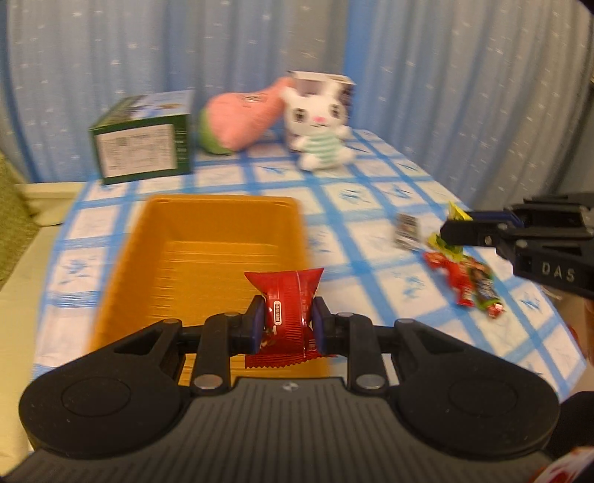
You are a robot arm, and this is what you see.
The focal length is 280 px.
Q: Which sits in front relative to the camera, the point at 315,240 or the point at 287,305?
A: Looks like the point at 287,305.
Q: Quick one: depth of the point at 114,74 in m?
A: I'd say 0.646 m.
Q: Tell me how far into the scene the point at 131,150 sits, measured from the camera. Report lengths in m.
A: Maybe 0.454 m.
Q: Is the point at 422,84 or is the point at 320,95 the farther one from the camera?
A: The point at 422,84, I'd say.
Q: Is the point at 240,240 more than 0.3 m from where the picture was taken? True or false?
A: True
